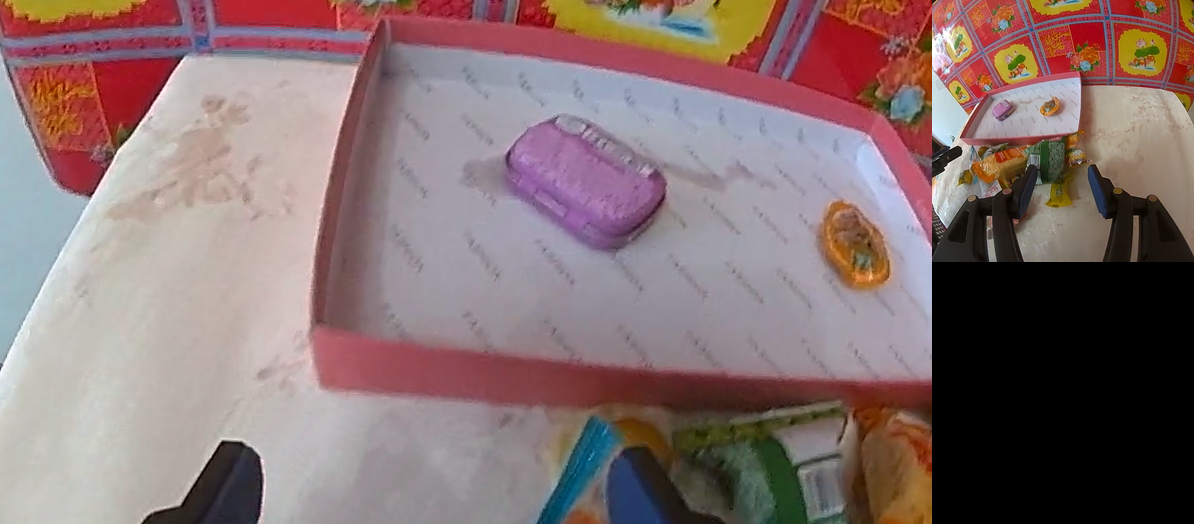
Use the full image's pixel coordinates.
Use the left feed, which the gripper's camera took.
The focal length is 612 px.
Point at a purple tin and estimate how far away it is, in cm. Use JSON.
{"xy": [581, 191], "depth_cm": 21.2}
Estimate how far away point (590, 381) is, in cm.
16.3
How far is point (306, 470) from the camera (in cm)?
16.3
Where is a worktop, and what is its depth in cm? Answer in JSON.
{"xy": [137, 332], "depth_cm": 18.1}
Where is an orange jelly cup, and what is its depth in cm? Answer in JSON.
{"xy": [856, 247], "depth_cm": 21.3}
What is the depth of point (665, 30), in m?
0.253
